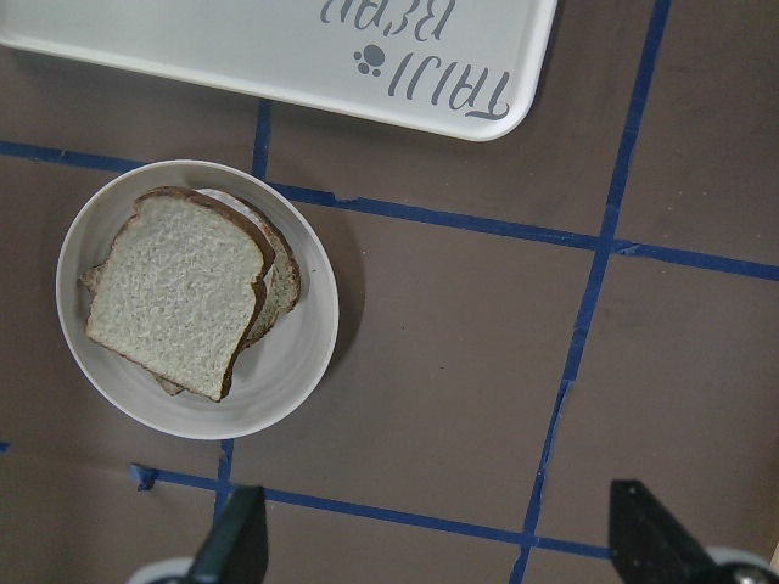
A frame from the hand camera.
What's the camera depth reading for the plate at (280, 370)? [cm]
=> 42.0
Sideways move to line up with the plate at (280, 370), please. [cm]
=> 9.5 to the left
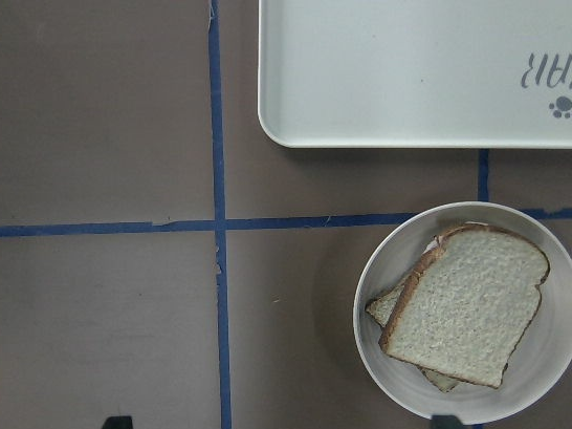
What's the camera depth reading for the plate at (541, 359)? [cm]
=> 44.6
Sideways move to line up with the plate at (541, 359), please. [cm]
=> 26.3 to the right
